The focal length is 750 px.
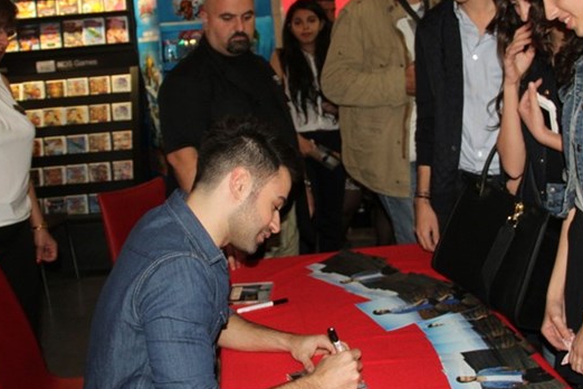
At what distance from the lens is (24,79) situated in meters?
5.41

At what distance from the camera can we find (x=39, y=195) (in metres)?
5.48

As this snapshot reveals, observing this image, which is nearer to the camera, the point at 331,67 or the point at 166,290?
the point at 166,290

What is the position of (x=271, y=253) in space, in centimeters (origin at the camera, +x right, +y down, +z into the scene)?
(-8, 25, 323)

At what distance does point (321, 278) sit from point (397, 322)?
0.47m

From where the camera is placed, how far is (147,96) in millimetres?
5597

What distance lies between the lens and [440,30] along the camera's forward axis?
261 cm

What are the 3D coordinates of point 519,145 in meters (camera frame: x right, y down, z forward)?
(0.69, -0.15, 2.22)

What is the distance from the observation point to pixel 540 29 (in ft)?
6.36

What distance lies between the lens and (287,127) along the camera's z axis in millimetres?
3094

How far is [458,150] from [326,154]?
70.6 inches

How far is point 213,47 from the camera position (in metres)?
2.96

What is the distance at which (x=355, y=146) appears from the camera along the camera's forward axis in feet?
10.9

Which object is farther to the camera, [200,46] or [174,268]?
[200,46]

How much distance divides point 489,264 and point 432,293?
206mm

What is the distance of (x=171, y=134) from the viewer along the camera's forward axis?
9.34 feet

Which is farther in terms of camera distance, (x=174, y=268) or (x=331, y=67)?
(x=331, y=67)

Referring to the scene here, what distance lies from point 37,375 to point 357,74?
1.72 meters

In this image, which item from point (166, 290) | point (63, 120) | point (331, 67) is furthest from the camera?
point (63, 120)

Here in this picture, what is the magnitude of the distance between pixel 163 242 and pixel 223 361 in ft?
1.57

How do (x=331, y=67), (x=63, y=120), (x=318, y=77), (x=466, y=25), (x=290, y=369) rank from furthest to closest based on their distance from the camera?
(x=63, y=120) > (x=318, y=77) > (x=331, y=67) > (x=466, y=25) > (x=290, y=369)

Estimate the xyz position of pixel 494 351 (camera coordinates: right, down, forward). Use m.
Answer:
(0.45, 0.35, 1.67)

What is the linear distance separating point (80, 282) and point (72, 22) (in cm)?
186
